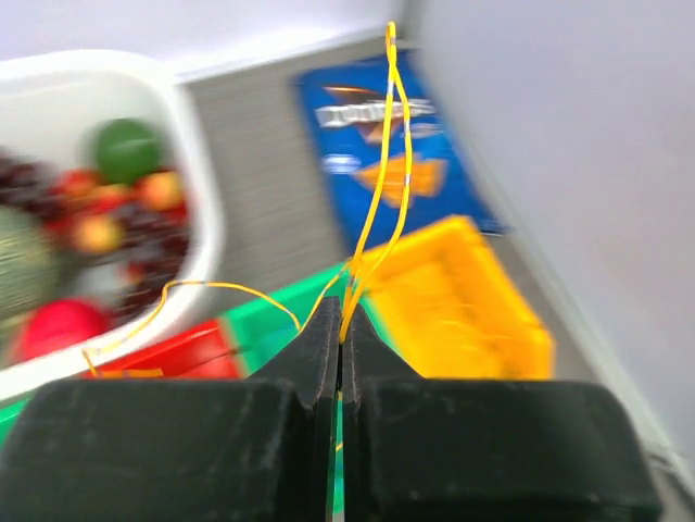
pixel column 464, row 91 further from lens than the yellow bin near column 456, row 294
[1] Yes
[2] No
[1] Yes
